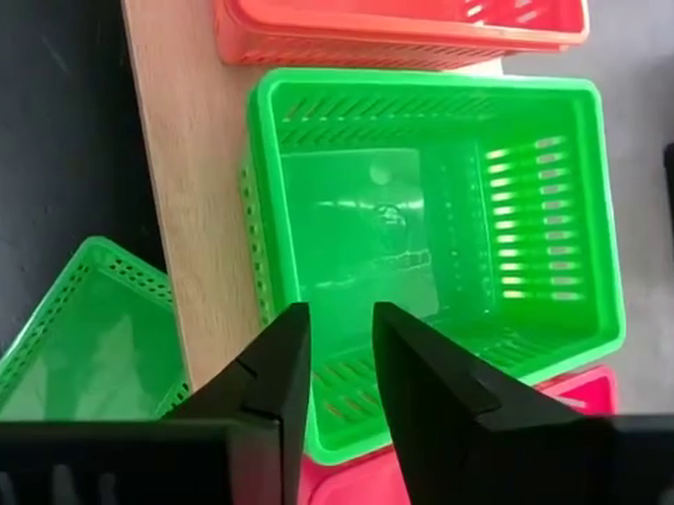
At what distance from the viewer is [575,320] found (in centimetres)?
22.0

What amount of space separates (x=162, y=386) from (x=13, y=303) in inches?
4.09

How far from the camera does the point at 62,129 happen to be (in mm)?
274

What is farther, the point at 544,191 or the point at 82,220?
the point at 82,220

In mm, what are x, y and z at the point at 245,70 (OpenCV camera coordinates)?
(-33, -65, 162)

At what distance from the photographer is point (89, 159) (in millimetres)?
282

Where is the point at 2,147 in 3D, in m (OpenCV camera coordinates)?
(-0.197, -0.062, 0.259)

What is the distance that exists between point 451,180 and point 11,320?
26.4 centimetres

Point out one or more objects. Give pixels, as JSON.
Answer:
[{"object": "shelf", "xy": [179, 211]}]

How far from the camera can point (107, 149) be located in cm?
28.7

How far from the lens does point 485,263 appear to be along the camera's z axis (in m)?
0.247

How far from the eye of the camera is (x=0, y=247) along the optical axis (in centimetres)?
25.9

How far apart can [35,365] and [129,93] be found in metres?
0.180

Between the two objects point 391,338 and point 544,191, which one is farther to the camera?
point 544,191

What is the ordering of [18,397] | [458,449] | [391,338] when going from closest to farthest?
[458,449] < [391,338] < [18,397]

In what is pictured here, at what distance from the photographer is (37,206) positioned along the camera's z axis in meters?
0.268

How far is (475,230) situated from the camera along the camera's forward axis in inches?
9.67

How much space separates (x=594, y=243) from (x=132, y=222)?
10.32 inches
